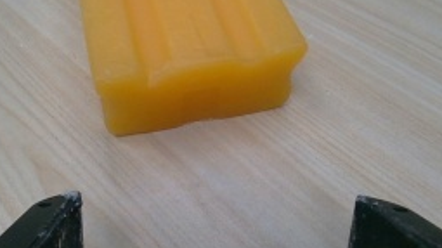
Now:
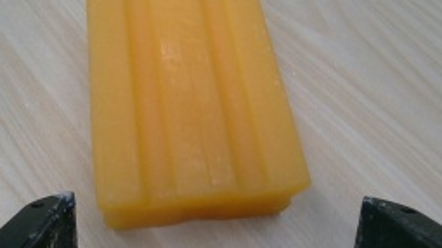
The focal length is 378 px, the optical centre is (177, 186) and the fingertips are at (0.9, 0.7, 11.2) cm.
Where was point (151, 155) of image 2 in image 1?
[142, 30]
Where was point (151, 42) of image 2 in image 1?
out of view
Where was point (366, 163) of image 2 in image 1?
[363, 59]
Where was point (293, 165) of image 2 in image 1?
[284, 27]
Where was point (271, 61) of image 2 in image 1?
out of view
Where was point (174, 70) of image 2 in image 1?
out of view
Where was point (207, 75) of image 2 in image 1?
out of view
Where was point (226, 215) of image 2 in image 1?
[228, 111]
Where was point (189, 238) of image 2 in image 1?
[197, 141]
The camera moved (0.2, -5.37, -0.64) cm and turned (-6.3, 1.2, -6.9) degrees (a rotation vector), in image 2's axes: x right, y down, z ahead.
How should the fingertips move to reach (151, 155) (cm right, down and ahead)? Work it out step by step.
Same point in image 1: (142, 30)
Lens distortion: small
Corrected for the turn = (142, 30) rotated by (6.3, -1.2, 6.9) degrees = (155, -25)
Disparity in y = -25 − 155 = -180 px
Pixels from centre = -25 − 186 = -211 px
Depth = (focal length × move down − pixels from centre × move ahead) ÷ disparity = (378 × (-5.37) − (-211) × (-0.64)) ÷ (-180) = (-2029.86 − 135.04) ÷ (-180) = -2164.9 ÷ (-180) = 12.0 cm
Right of the camera = (x − centre x) × depth ÷ focal length = (151 − 177) × 12.0 ÷ 378 = -0.8 cm
Down from the camera = (y − centre y) × depth ÷ focal length = (155 − 186) × 12.0 ÷ 378 = -1.0 cm
Offset = (right, down, depth) − fingertips = (-0.8, -1.0, 12.0) − (0.9, 0.7, 11.2) = (-1.7, -1.7, 0.8) cm
If I closed now, would that point be between the fingertips? maybe
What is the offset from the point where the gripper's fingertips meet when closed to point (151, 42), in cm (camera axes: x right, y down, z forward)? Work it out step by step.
Same point in image 1: out of view, so can't triangulate
Depth ≈ 14.4 cm
Right of the camera = (x − centre x) × depth ÷ focal length = (151 − 177) × 14.4 ÷ 378 = -1.0 cm
Down from the camera = (y − centre y) × depth ÷ focal length = (42 − 186) × 14.4 ÷ 378 = -5.5 cm
Offset = (right, down, depth) − fingertips = (-1.0, -5.5, 14.4) − (0.9, 0.7, 11.2) = (-1.9, -6.2, 3.2) cm
If I closed now, would that point be between the fingertips? no
